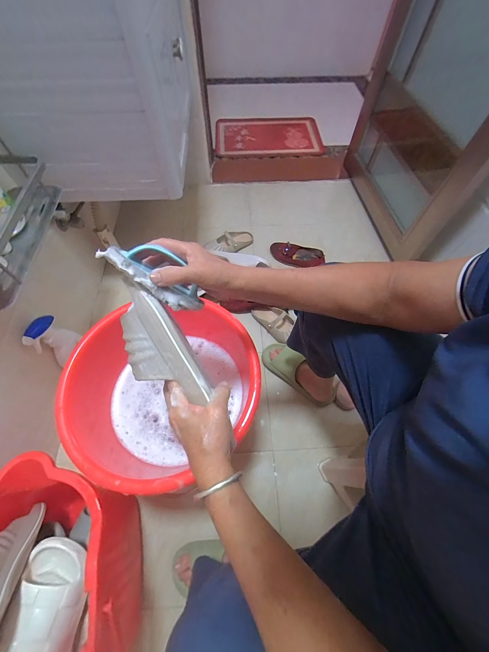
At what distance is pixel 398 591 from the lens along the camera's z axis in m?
0.254

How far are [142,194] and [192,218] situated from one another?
0.461 metres

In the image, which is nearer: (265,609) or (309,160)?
(265,609)

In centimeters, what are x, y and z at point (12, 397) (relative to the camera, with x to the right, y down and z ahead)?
(-52.8, 16.3, 58.4)

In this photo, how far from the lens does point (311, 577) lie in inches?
9.35

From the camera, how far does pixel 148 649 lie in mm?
537

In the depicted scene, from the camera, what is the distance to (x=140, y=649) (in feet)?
1.745

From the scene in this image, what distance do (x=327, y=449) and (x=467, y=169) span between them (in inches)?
34.07

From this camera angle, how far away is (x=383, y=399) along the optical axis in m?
0.398

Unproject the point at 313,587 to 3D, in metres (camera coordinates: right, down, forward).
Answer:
(0.062, 0.234, 0.230)

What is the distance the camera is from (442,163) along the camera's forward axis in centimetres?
86.7

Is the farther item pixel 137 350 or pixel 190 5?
pixel 190 5

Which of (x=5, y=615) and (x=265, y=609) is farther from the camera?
(x=5, y=615)

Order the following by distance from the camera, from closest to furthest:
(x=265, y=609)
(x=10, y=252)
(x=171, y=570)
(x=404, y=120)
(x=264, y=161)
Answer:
1. (x=265, y=609)
2. (x=10, y=252)
3. (x=171, y=570)
4. (x=404, y=120)
5. (x=264, y=161)

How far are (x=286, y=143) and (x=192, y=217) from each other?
805mm

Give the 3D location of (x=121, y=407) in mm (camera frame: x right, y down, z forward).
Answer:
(-276, 184, 576)

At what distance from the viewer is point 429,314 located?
316 mm

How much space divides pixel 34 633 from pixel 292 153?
5.916ft

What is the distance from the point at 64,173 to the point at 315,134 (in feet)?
4.660

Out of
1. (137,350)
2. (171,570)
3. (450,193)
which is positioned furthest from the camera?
(450,193)

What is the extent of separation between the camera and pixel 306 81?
5.897 ft

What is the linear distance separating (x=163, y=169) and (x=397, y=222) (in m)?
0.882

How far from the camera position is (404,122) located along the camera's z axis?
105.2 centimetres
